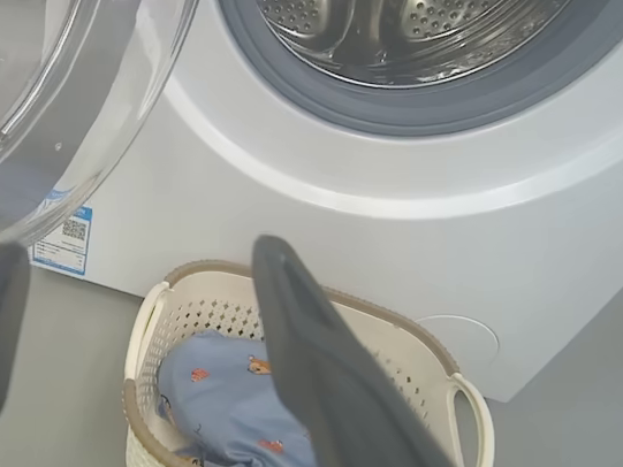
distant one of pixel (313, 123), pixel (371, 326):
Pixel (371, 326).
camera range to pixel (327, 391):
8.1 cm.
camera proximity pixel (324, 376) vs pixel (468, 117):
Pixel (324, 376).
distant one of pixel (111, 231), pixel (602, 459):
Pixel (602, 459).
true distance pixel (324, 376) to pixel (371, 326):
52.2 cm.
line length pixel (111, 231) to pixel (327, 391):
53.4 cm.
